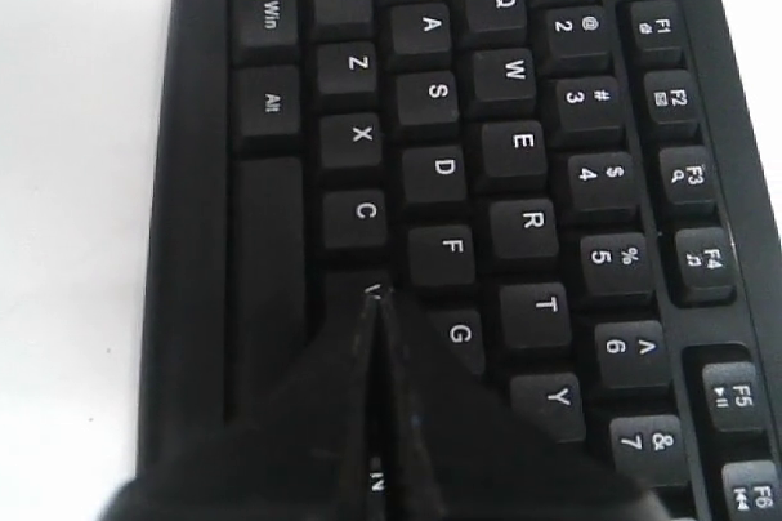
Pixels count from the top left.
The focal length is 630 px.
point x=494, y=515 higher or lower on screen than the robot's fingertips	lower
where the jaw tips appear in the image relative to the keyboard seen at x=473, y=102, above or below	below
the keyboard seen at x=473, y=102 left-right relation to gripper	right
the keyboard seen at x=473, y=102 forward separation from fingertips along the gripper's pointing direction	5.0 centimeters
